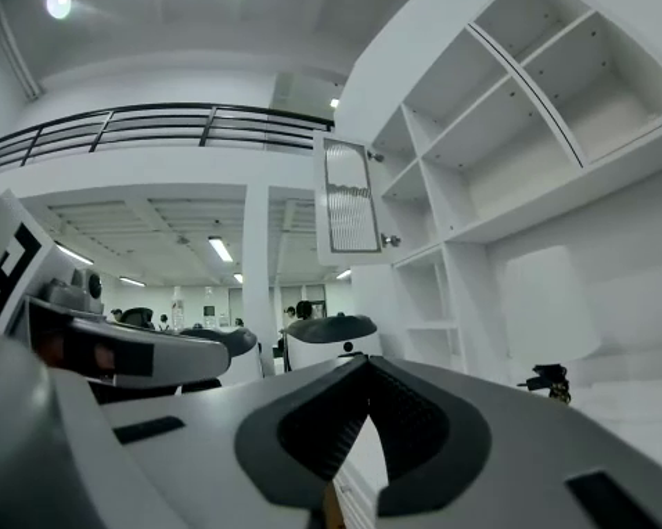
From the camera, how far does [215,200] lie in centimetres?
245.7

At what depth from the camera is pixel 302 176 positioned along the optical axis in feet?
6.71

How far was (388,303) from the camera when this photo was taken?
4.277 ft

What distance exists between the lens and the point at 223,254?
11.844ft

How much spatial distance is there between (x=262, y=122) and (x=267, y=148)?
0.42 m

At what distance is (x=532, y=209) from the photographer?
33.2 centimetres

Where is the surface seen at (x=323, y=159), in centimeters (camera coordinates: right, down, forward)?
(-4.2, -43.3, 82.3)

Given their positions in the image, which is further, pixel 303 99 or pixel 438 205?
pixel 303 99

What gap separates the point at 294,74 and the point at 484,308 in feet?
13.72

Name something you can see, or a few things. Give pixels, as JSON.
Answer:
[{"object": "table lamp", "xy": [551, 312]}]

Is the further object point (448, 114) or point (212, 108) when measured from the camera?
point (212, 108)

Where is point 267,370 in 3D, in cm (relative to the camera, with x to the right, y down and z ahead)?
(-51.0, 81.8, 154.7)

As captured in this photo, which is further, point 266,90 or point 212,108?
point 266,90

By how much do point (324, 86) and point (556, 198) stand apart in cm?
413.8

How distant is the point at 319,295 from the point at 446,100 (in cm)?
436.3

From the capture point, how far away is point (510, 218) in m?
0.38

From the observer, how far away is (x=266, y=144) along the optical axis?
2.22m

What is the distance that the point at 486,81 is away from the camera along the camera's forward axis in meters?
0.48
